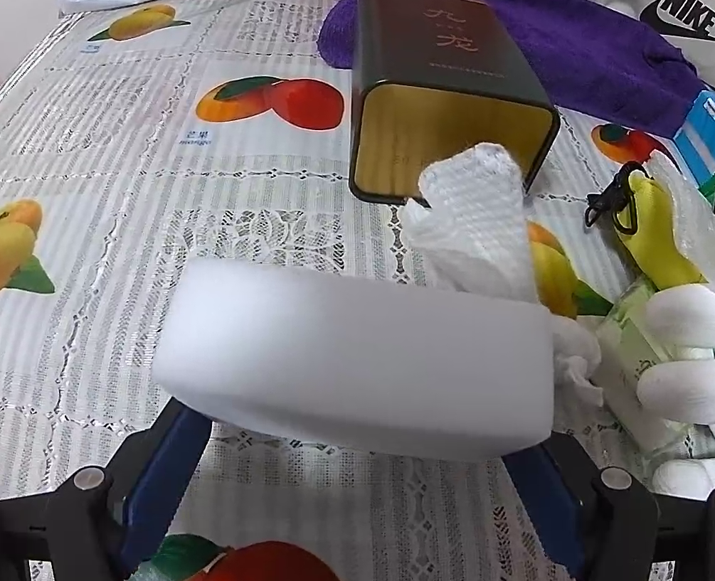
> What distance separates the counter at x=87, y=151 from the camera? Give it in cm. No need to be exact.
That's 19cm.
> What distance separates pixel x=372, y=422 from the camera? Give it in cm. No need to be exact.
That's 8cm.
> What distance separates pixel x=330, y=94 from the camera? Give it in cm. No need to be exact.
That's 23cm.
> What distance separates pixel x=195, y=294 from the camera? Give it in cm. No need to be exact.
That's 9cm.
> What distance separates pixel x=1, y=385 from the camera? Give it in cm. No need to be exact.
That's 12cm.
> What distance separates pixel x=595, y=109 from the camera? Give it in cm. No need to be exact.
That's 26cm.
